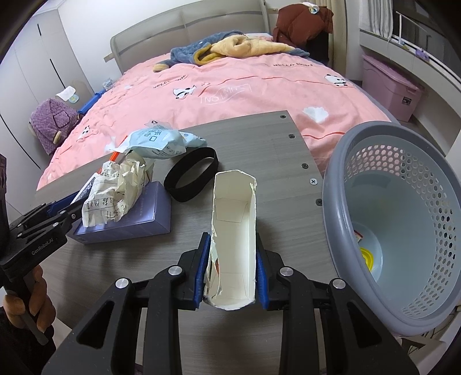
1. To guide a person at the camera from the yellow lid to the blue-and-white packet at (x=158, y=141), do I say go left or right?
Left.
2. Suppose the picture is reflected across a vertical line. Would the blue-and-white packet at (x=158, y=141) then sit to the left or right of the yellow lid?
Right.
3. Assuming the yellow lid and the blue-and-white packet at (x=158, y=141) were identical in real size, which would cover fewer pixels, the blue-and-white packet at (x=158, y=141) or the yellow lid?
The yellow lid.
